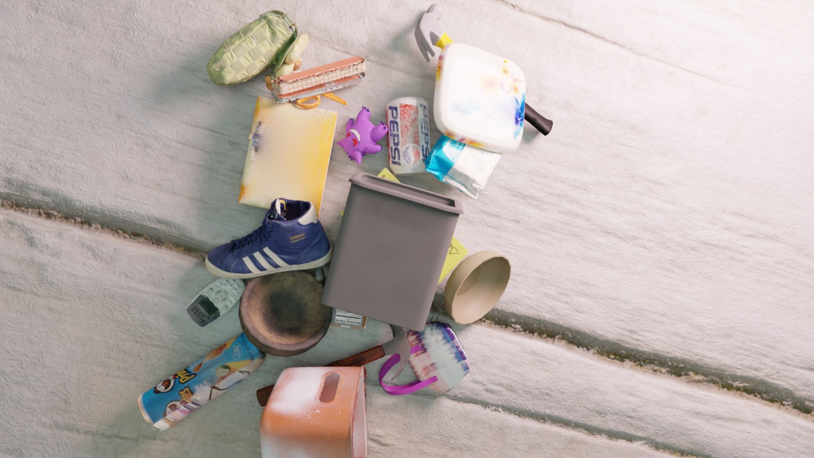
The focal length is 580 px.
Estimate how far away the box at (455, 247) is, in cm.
108.2
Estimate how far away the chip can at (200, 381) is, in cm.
105.0
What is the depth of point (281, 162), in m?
1.01
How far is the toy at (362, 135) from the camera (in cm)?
107.9
